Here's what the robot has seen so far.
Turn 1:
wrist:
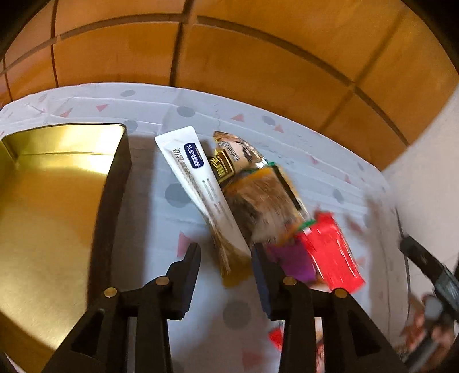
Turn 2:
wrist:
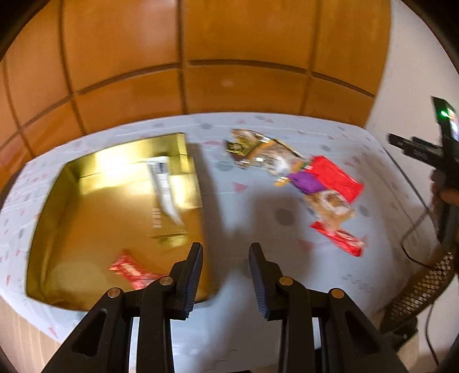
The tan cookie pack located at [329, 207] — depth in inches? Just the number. 9.5
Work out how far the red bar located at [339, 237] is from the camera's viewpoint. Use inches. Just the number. 8.4
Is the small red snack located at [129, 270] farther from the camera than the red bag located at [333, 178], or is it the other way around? red bag
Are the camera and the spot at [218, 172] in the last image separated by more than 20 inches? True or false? false
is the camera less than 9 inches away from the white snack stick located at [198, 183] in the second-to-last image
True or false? true
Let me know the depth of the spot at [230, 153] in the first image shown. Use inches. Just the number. 8.1
